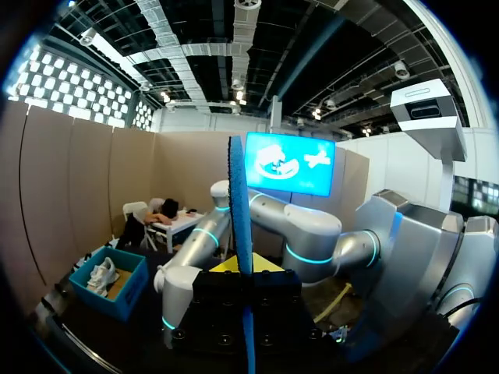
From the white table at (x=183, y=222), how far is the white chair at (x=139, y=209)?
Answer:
84.6 cm.
